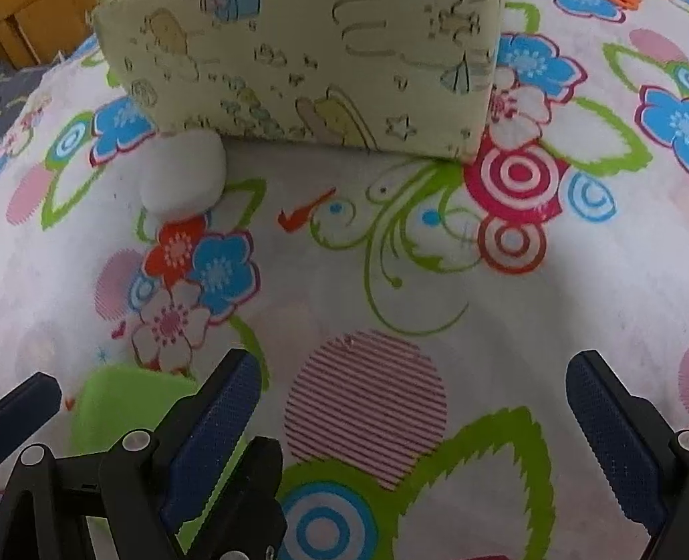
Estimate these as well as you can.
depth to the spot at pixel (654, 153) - 16.7 centimetres
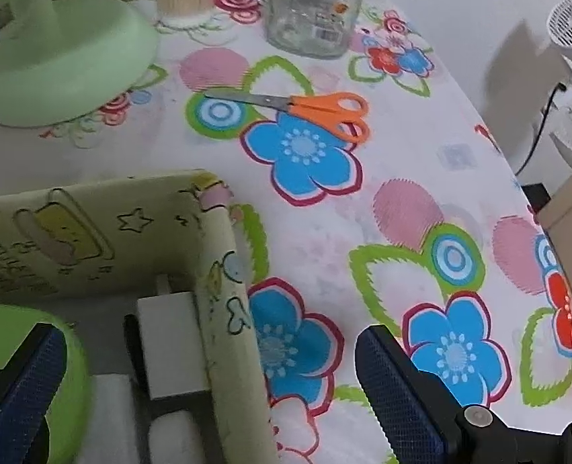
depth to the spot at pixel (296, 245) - 24.9 centimetres
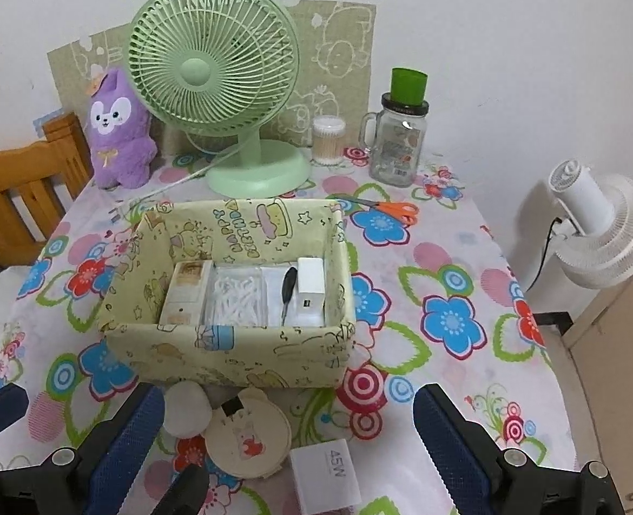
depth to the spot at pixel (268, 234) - 34.3 centimetres
